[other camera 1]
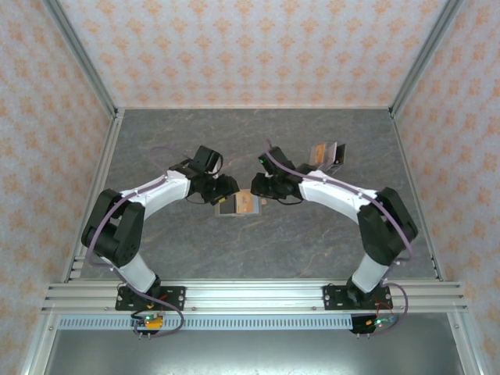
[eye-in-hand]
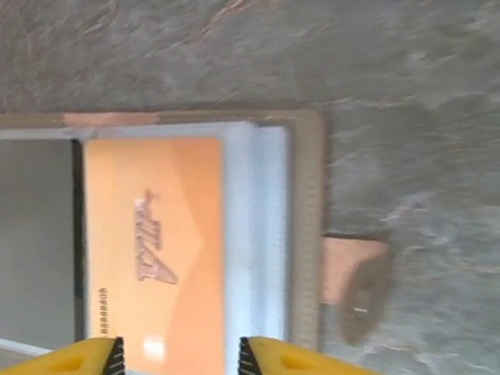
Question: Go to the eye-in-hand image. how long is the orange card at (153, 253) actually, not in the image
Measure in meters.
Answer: 0.085 m

